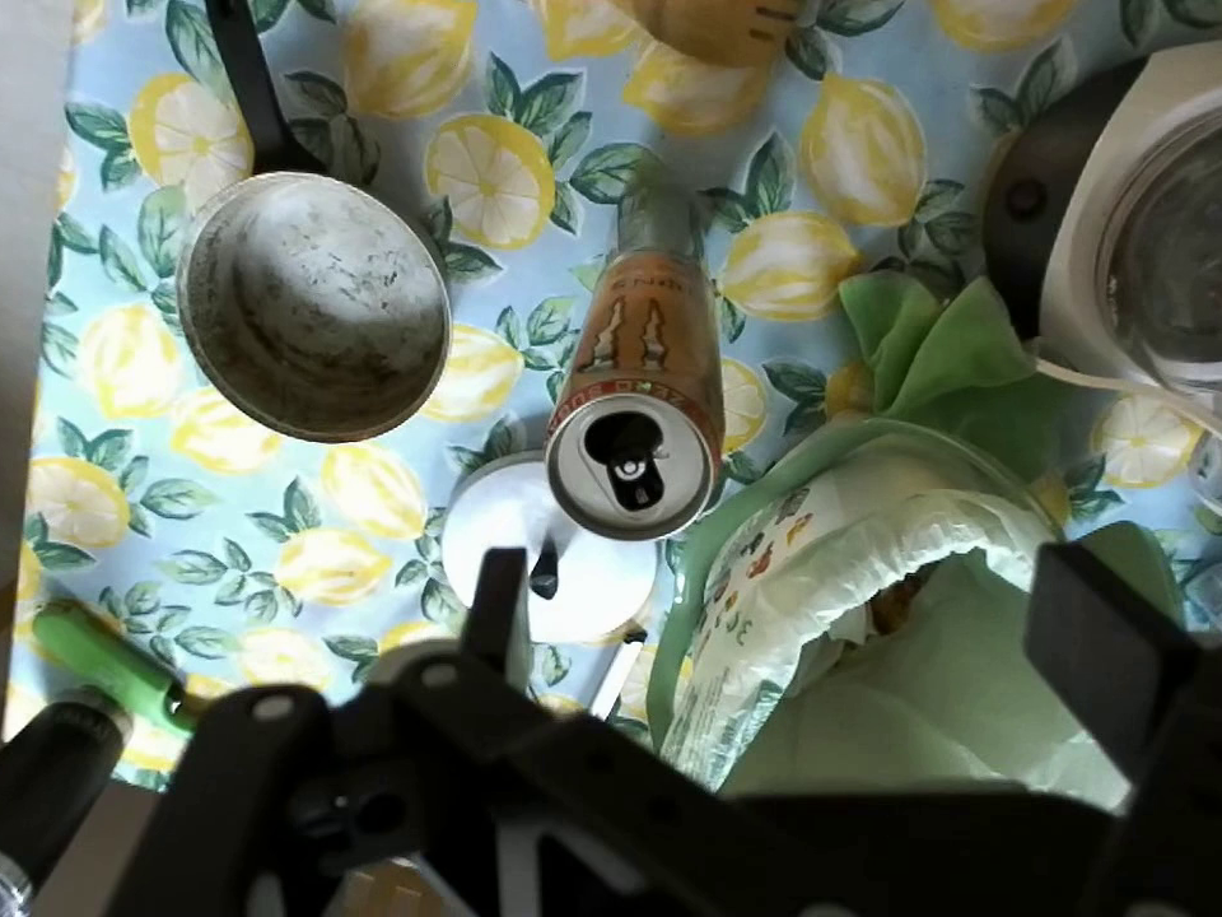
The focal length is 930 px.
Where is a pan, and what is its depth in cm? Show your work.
Position in the image: (312, 306)
Opposite edges: (178, 308), (344, 182)
Size in pixels = √((344 - 178)² + (308 - 182)²) = 208 px
Actual size ≈ 12.3 cm
Distance from the camera = focal length × actual size / size in pixels = 930 × 12.3 / 208 = 55.0 cm
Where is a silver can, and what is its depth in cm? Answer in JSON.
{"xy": [660, 219], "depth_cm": 48.0}
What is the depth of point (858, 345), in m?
0.589
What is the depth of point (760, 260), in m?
0.569
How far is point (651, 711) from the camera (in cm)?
60.1
